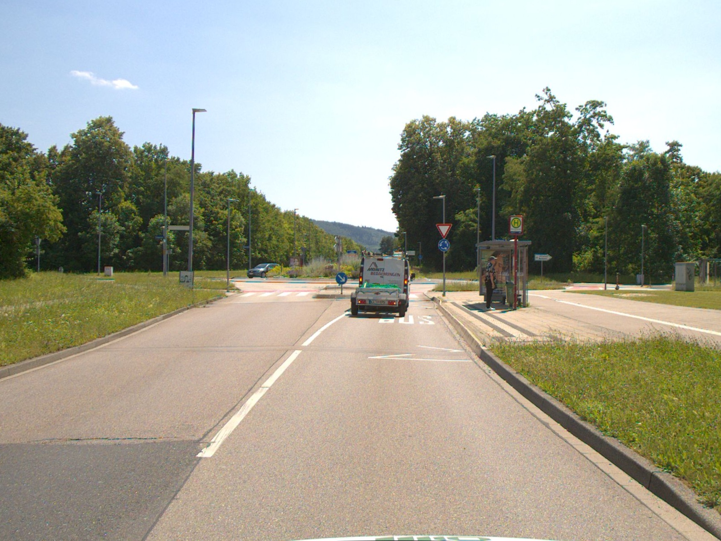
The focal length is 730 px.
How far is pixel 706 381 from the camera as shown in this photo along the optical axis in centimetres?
874

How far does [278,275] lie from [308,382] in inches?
2076

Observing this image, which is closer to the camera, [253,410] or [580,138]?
[253,410]

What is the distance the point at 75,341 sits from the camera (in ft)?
45.9

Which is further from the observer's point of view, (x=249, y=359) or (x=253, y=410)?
(x=249, y=359)

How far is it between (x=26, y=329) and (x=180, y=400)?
23.1ft

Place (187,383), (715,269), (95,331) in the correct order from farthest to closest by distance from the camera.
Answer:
(715,269), (95,331), (187,383)

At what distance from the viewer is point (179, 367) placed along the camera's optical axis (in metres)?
11.6

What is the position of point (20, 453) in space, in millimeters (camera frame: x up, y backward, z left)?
(-1444, -6160, 2811)

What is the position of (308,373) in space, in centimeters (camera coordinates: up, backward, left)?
(-143, -1067, 76)

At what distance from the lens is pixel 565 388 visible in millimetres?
8127

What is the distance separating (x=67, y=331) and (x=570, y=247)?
69.5m

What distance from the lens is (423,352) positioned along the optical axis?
1411cm

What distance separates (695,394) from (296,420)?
427cm

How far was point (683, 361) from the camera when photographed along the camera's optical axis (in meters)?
10.1

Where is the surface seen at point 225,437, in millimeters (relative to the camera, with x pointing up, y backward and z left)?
(-1421, -6566, 1199)

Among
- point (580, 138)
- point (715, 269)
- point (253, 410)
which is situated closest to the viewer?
point (253, 410)

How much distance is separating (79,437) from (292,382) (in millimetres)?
3414

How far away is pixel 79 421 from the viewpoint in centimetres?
744

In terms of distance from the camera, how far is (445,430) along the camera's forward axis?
6925 mm

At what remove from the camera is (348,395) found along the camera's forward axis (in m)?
8.89

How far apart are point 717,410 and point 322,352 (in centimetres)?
770

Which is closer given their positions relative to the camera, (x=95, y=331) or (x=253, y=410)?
(x=253, y=410)
